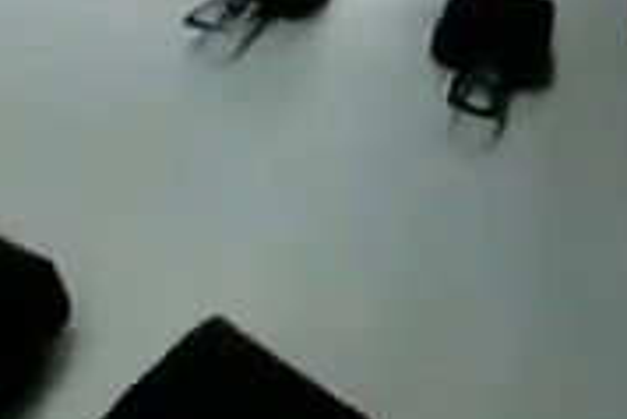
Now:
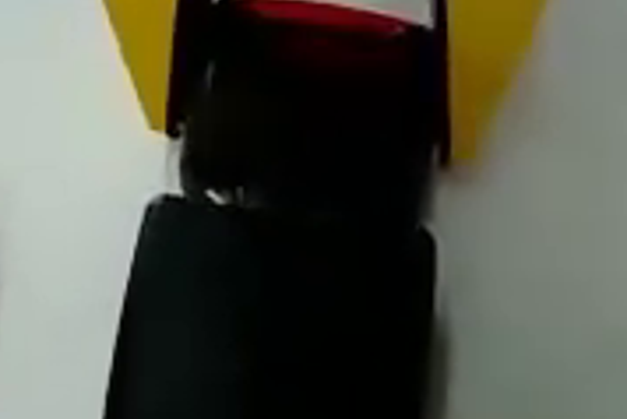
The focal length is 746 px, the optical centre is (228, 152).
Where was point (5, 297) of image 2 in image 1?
[86, 348]
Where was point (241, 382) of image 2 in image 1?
out of view
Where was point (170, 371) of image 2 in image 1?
[182, 417]
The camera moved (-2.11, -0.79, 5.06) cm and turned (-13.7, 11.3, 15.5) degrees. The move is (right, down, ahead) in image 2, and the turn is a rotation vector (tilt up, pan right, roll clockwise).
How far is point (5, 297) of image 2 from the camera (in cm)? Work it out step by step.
Match in image 1: (86, 348)
Lens distortion: too large to triangulate
Depth ≈ 14.6 cm
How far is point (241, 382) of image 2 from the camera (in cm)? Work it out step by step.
Match in image 1: out of view, so can't triangulate
Depth ≈ 10.4 cm
